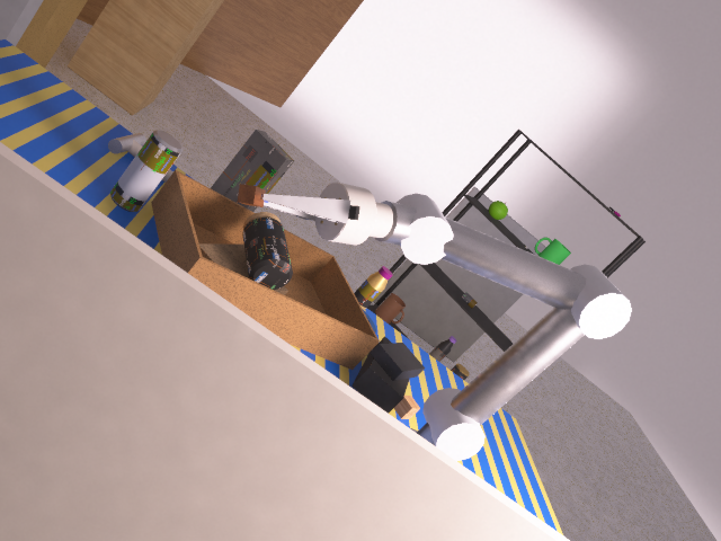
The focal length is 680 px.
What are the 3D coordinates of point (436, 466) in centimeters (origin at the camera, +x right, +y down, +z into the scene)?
(8.4, 21.5, 75.2)

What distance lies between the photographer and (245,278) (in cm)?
101.2

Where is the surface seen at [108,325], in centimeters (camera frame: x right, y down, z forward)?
(-25.1, 5.4, 67.2)

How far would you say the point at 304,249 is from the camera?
1344 mm

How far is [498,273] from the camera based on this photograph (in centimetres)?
97.2

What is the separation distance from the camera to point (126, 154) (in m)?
1.255

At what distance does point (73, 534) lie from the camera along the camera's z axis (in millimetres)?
775

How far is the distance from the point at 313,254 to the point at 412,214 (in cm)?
44.0

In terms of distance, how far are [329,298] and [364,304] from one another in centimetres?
14.7

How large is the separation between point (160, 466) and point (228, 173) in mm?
733

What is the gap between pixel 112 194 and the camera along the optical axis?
1.078 m

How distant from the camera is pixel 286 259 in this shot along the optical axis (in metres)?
1.101

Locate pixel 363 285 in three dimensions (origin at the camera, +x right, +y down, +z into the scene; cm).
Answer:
(0.6, 3.3, 146.0)

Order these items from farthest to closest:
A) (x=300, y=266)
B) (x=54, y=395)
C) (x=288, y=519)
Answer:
1. (x=300, y=266)
2. (x=288, y=519)
3. (x=54, y=395)

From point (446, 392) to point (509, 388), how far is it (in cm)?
10.7

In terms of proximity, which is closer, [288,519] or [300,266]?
[288,519]

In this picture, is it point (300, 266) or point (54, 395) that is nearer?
point (54, 395)

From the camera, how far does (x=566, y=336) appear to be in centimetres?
97.9

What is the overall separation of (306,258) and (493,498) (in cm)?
70.0

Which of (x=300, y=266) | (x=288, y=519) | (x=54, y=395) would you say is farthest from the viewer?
(x=300, y=266)

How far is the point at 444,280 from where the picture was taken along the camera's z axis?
2.734 meters

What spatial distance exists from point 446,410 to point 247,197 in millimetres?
464
